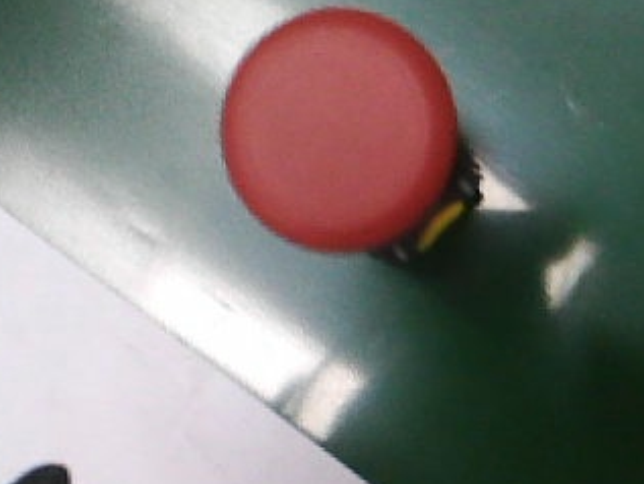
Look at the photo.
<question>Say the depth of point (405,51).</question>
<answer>~140 millimeters</answer>
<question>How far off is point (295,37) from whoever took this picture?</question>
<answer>~142 millimeters</answer>
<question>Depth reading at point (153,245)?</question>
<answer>~239 millimeters</answer>
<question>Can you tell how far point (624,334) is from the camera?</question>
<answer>~220 millimeters</answer>
